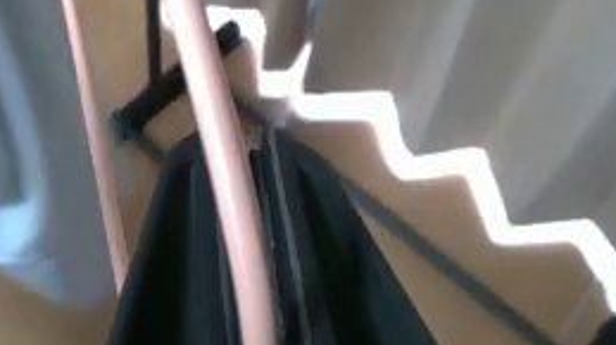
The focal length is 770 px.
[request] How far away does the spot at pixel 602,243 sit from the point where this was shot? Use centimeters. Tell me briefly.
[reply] It's about 111.2 cm away.
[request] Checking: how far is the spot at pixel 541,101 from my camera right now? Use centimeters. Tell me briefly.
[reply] 95.4 cm.
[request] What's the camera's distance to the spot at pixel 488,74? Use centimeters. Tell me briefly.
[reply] Maybe 100.1 cm.
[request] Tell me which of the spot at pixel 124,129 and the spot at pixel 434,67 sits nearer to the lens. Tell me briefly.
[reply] The spot at pixel 434,67 is closer.
